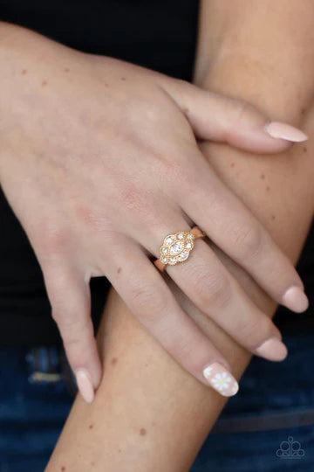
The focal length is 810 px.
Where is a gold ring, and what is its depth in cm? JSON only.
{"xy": [177, 247], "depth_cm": 27.0}
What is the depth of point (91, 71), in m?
0.284
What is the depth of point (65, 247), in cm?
28.6
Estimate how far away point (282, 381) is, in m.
0.341
